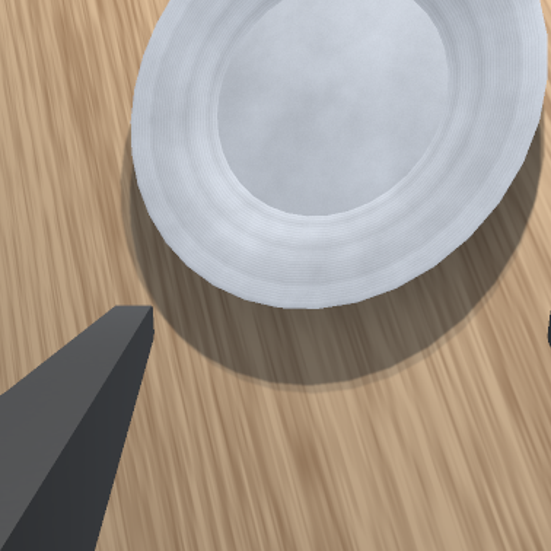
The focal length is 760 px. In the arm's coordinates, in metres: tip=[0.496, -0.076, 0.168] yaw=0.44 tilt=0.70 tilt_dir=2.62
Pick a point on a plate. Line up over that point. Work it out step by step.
Plate: at (338, 94)
Going straight down, the gripper lands at: (547, 367)
Offset right in the image ≈ -0.102 m
Offset up in the image ≈ 0.151 m
Image right, in the arm's axes = (cos(yaw), sin(yaw)) = (cos(0.44), sin(0.44)) = (0.905, 0.426)
Image up, in the arm's axes = (-sin(yaw), cos(yaw)) = (-0.426, 0.905)
Move = offset right × image right + offset up × image up = -0.102 × (0.905, 0.426) + 0.151 × (-0.426, 0.905) = (-0.157, 0.093) m
Goal = tip + move = (0.496, -0.076) + (-0.157, 0.093) = (0.339, 0.017) m
Length of the move = √((-0.157)² + 0.093²) = 0.182 m
Lined up before the move (within 0.02 m)? 0.182 ≥ 0.02, so no
